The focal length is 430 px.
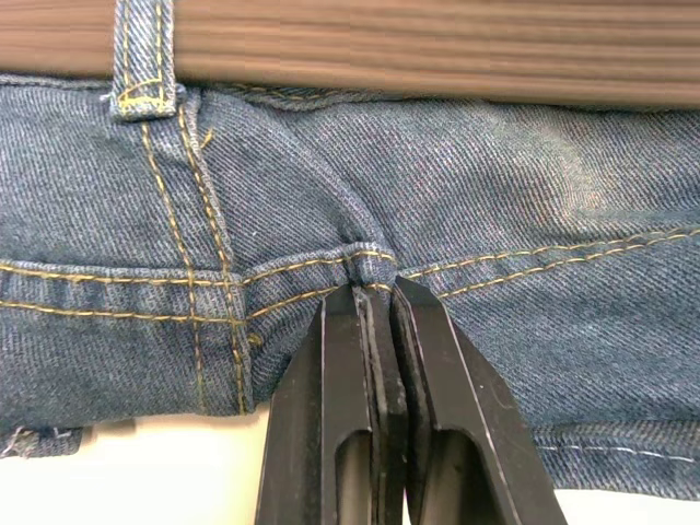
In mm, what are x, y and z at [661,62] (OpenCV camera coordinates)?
(76, -47, 101)

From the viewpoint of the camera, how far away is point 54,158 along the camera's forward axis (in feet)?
0.308

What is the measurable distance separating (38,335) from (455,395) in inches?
3.37

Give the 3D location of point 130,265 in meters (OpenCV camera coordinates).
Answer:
(-0.047, 0.002, 0.091)

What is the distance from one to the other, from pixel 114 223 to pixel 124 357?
0.095 ft

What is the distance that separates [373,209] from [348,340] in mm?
42

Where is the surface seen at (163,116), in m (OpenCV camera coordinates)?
(-0.040, -0.031, 0.093)

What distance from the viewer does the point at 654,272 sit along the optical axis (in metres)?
0.098

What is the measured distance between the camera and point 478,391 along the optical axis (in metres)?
0.063

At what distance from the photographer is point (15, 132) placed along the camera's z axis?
0.315 feet

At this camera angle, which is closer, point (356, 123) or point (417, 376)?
point (417, 376)

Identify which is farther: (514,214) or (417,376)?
(514,214)

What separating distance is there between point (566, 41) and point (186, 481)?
143 millimetres

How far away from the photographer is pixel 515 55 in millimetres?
103

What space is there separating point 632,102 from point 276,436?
0.365 ft

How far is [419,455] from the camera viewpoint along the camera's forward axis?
0.203 feet

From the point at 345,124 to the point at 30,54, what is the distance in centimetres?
7.7

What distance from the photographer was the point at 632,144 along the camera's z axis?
107mm

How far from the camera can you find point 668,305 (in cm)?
9.7

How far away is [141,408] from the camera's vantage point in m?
0.097

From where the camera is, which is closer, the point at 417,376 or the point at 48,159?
the point at 417,376
